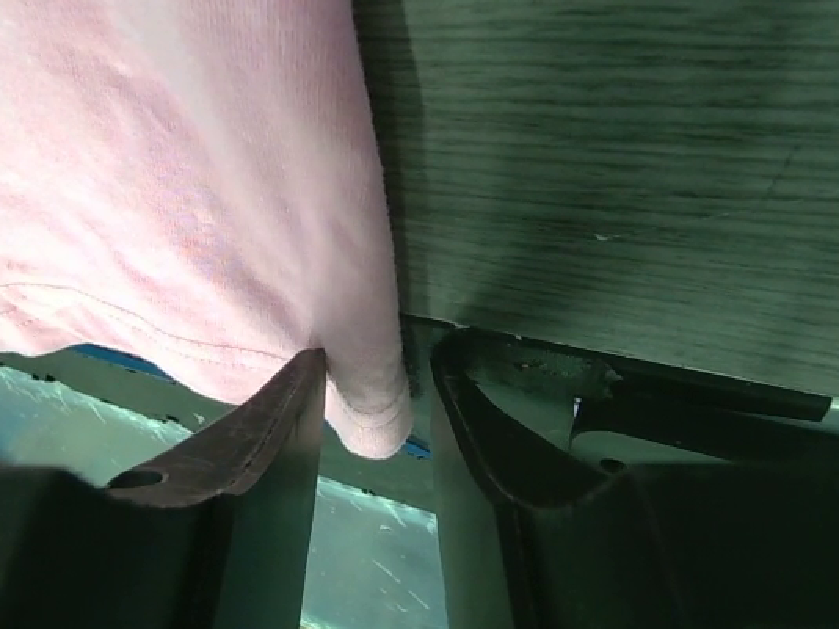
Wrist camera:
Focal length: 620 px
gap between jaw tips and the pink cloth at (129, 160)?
approx 0.071 m
